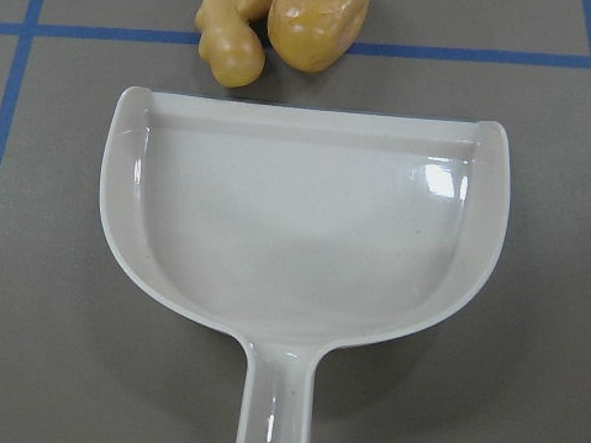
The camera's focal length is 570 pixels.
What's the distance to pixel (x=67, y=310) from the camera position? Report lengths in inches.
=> around 11.4 in
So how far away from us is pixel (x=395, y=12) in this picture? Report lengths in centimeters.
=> around 36.0 cm
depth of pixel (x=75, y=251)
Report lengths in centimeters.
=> around 30.1 cm
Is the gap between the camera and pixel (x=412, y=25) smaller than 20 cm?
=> no
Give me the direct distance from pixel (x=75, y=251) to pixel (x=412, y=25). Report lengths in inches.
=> around 9.4 in
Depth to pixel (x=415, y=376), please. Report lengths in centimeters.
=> around 28.2 cm
